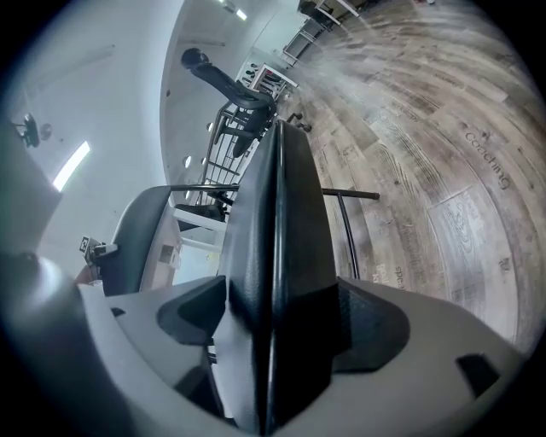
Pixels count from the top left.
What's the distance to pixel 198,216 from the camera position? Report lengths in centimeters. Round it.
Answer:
About 75 cm.
